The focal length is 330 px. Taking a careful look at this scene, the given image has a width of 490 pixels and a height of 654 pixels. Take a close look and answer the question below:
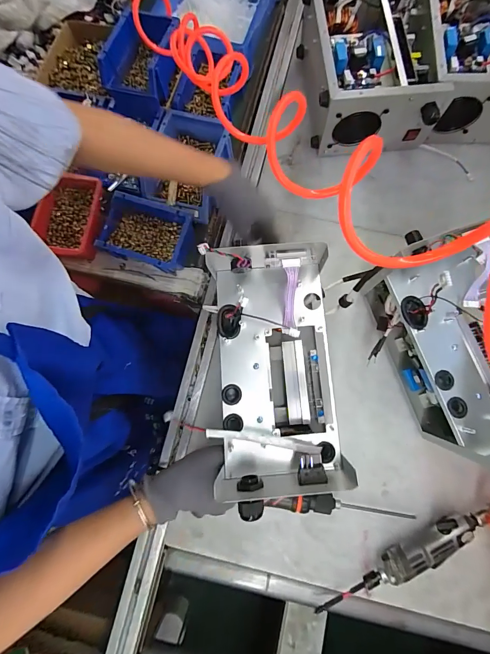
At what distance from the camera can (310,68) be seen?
65.1 cm

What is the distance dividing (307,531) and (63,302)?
0.493 metres

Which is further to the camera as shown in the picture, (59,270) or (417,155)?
(417,155)

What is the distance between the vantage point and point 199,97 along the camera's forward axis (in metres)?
0.613

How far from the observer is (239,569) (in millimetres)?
567

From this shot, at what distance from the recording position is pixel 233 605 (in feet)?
3.715

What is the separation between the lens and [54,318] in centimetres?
32.9

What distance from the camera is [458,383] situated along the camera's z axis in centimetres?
42.8

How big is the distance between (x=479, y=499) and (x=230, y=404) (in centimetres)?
43.4

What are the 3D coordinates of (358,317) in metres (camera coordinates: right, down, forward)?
(0.208, -0.025, 0.579)

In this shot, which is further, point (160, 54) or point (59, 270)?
point (160, 54)

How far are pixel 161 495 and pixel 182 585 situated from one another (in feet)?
3.284

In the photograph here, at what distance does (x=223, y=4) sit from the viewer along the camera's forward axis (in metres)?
0.638

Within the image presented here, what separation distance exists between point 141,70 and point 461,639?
3.617 ft

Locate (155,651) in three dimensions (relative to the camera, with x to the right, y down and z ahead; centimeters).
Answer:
(-13.3, 49.4, 58.8)

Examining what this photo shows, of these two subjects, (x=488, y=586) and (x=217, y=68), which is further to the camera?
(x=488, y=586)

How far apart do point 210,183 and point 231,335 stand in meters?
0.204

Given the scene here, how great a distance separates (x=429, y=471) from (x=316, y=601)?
0.873ft

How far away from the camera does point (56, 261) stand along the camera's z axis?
337mm

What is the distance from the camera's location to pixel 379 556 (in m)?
0.531

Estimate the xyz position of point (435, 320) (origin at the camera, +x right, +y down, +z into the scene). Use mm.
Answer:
(276, -15, 452)

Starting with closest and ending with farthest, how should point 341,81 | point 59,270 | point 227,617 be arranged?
point 59,270
point 341,81
point 227,617

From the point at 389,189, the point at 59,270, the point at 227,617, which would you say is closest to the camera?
the point at 59,270
